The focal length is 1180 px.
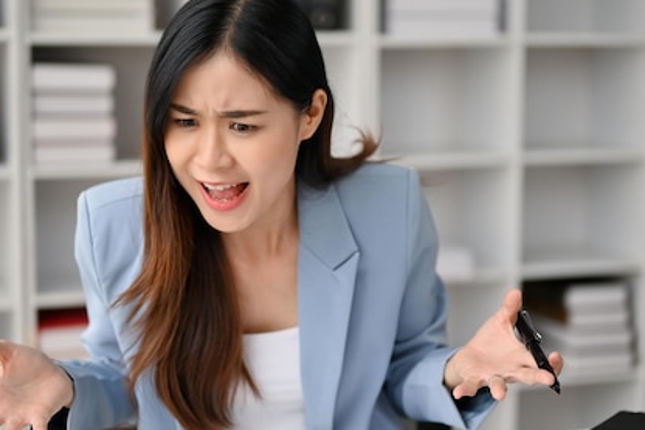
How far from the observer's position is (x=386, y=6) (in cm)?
335

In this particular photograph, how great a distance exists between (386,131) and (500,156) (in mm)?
382

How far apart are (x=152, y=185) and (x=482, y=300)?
1.96m

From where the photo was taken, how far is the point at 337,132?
327 centimetres

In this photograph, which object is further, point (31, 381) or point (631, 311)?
point (631, 311)

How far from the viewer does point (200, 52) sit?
1.65 m

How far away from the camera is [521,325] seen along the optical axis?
1550mm

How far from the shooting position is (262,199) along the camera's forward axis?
1740 millimetres

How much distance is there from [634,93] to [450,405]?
7.02 ft

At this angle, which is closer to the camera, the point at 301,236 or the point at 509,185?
the point at 301,236

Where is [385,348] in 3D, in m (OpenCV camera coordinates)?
(0.10, 0.21, 1.88)

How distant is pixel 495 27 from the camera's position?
11.2ft

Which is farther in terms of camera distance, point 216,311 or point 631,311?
point 631,311

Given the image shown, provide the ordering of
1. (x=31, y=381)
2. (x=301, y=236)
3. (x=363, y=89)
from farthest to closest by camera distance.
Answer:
(x=363, y=89)
(x=301, y=236)
(x=31, y=381)

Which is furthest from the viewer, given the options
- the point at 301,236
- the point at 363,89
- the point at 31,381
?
the point at 363,89

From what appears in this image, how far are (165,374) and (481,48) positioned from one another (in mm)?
2060

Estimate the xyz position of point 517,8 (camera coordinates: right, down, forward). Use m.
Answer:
(0.55, -0.59, 3.38)

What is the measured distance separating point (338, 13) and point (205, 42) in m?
1.73

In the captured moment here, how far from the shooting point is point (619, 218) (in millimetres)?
3721

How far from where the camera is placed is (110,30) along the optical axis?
3078 millimetres

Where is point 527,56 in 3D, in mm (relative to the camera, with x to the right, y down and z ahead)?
(654, -504, 3786)

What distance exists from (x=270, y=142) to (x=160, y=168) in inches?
6.9

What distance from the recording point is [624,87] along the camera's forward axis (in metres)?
3.68
